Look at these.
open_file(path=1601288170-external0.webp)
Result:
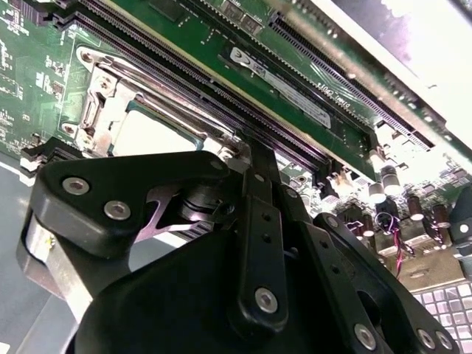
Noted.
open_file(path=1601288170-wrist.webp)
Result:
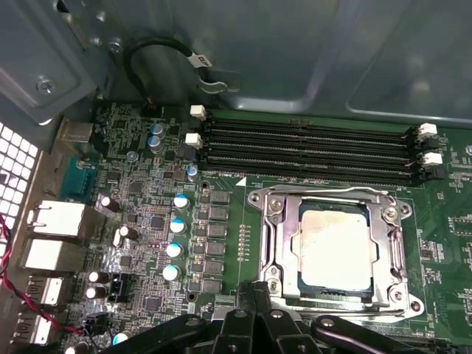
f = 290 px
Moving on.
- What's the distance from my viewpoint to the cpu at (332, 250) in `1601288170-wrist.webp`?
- 6.6 inches
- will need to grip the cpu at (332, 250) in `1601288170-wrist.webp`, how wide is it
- 1.8 inches
